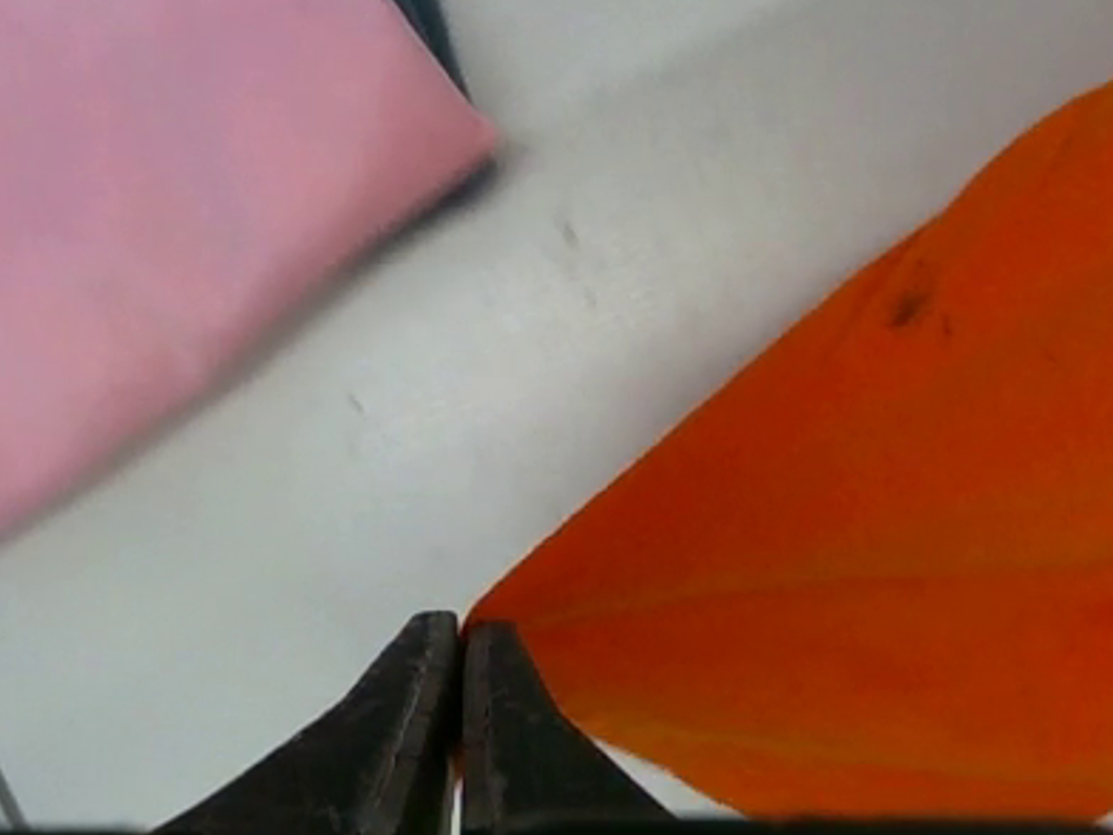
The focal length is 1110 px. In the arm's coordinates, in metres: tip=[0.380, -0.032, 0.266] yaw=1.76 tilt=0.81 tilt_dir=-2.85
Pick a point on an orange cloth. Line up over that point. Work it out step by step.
Orange cloth: pixel (1074, 478)
Spot straight below the gripper: (565, 502)
Offset right in the picture ≈ 0.154 m
Offset up in the picture ≈ 0.013 m
Picture right, in the arm's axes = (cos(yaw), sin(yaw)) = (cos(1.76), sin(1.76)) = (-0.188, 0.982)
Picture up, in the arm's axes = (-sin(yaw), cos(yaw)) = (-0.982, -0.188)
Move = offset right × picture right + offset up × picture up = 0.154 × (-0.188, 0.982) + 0.013 × (-0.982, -0.188) = (-0.042, 0.149) m
New position = tip + move = (0.380, -0.032) + (-0.042, 0.149) = (0.338, 0.117) m
Length of the move = √((-0.042)² + 0.149²) = 0.155 m
Already lined up (within 0.02 m)? 0.155 ≥ 0.02, so no
